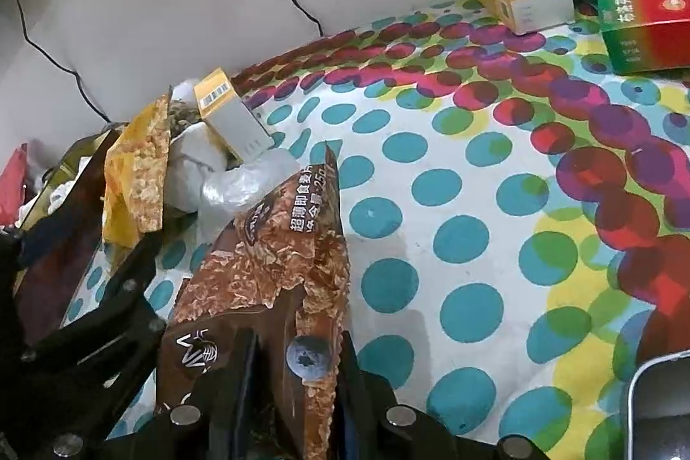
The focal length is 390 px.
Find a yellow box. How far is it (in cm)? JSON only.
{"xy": [218, 103], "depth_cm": 25.2}
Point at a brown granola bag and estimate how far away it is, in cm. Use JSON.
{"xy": [275, 273], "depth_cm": 13.6}
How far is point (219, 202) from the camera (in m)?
0.212
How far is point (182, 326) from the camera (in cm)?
14.8
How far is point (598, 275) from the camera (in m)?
0.109
